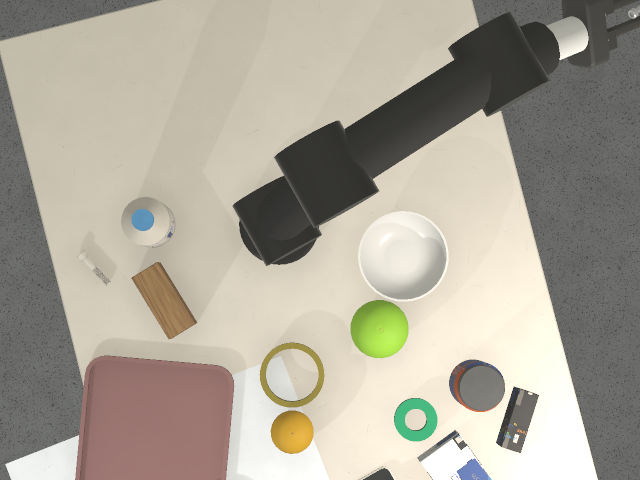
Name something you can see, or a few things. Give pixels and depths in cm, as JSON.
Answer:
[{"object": "block", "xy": [164, 300], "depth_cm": 242.3}]

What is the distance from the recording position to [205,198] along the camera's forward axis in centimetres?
248.4

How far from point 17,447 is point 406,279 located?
1.03 m

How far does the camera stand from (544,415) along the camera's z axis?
8.112 feet

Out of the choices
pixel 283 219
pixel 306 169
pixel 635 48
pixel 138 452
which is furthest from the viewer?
pixel 635 48

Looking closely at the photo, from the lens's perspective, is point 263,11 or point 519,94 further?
point 263,11

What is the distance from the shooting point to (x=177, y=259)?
248.0cm

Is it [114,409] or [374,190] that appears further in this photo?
[114,409]

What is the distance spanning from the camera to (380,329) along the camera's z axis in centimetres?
239.0

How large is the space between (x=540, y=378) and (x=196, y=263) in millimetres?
524

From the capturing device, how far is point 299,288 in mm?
2479

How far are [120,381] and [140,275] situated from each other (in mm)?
164

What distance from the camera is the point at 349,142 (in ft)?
6.48

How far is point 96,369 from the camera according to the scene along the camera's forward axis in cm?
247.1

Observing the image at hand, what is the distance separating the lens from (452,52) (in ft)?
6.71

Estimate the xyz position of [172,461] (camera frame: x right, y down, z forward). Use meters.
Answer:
(-0.212, 0.319, 2.466)

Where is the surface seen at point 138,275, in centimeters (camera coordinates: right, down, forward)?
(-25.7, 5.0, 242.4)

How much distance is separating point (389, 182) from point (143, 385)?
0.46 meters
